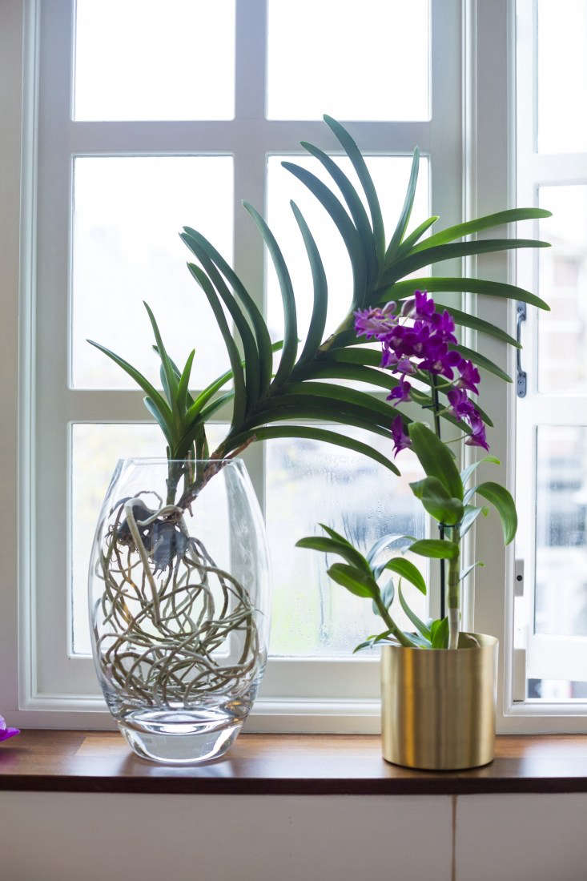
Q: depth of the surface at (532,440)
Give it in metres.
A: 1.56
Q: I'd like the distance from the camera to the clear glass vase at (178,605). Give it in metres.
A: 1.32
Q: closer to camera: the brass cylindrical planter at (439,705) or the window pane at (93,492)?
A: brass cylindrical planter
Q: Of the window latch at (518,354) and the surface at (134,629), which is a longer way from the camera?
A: window latch at (518,354)
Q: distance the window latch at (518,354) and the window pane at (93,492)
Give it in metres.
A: 0.58
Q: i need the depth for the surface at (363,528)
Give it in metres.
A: 1.56
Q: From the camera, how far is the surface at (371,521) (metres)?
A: 1.56
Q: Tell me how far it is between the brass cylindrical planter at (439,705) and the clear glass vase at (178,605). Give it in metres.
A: 0.31
